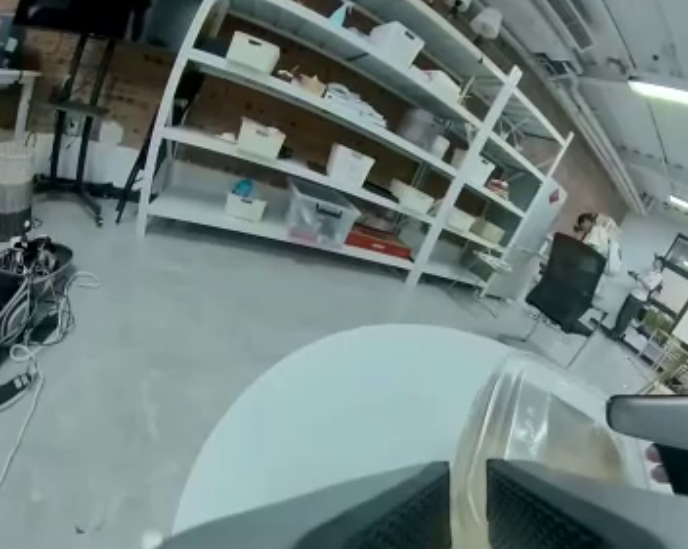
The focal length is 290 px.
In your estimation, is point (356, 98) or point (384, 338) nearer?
point (384, 338)

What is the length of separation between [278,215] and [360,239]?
2.031ft

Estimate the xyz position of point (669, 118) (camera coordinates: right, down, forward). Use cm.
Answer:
(314.8, -190.4, 170.9)

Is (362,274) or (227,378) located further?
(362,274)

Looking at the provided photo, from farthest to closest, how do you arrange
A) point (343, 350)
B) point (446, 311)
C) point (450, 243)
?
1. point (450, 243)
2. point (446, 311)
3. point (343, 350)

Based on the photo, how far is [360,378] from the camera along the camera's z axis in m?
0.235

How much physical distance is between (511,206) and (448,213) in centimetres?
73.4

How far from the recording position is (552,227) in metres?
3.483

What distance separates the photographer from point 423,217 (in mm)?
2233

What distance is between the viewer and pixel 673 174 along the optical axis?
2239 mm

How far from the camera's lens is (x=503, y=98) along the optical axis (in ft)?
6.248

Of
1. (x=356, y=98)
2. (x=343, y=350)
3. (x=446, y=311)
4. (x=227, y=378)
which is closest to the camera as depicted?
(x=343, y=350)

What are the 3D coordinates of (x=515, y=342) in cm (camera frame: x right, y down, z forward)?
(138.0, 55.6, 209.1)

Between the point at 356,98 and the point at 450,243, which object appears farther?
the point at 450,243

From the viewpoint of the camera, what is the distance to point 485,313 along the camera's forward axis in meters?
2.503

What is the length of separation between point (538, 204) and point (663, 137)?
6.606 feet

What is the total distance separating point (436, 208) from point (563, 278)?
116.8 cm

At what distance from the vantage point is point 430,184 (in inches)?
106.79

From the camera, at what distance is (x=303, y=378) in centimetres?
21.6

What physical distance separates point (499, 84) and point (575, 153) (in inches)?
83.07

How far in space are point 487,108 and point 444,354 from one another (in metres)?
3.057

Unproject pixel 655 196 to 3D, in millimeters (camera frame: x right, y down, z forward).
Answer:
(5149, -1662, 3198)

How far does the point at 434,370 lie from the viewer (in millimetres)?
273
